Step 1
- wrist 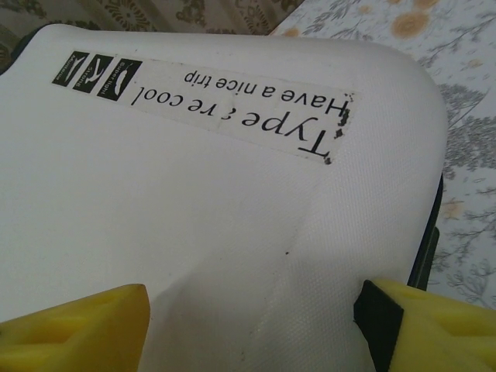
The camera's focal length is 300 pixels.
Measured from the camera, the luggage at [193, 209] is 12cm away.
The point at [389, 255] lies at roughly 10cm from the camera.
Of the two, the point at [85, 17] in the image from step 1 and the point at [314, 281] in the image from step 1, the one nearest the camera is the point at [314, 281] in the image from step 1.
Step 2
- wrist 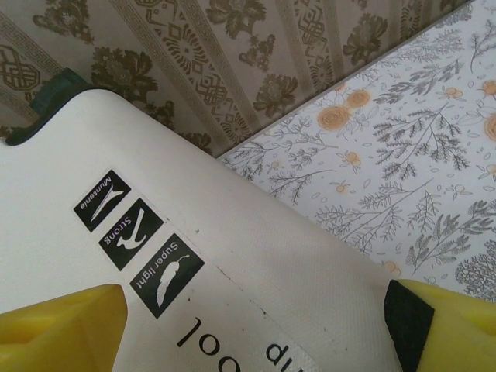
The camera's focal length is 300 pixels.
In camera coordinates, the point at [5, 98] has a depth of 28cm.
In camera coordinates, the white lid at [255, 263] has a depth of 11cm.
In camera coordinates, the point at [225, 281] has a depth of 11cm.
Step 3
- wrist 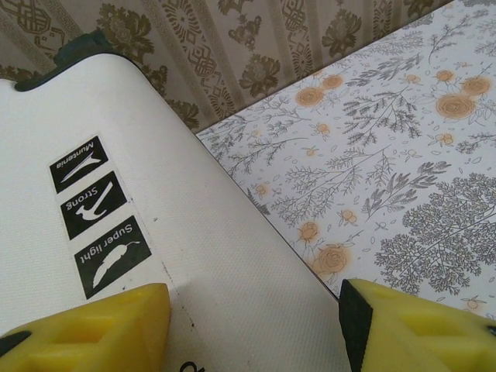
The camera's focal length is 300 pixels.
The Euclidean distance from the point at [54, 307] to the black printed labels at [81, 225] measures 3cm.
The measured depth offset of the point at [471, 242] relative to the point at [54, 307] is 17cm.
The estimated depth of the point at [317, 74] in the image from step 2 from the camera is 42cm.
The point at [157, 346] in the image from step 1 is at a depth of 11cm.
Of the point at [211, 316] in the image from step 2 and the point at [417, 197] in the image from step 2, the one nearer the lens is the point at [211, 316] in the image from step 2.
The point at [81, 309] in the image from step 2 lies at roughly 7cm from the camera.
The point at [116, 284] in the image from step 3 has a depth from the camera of 10cm.
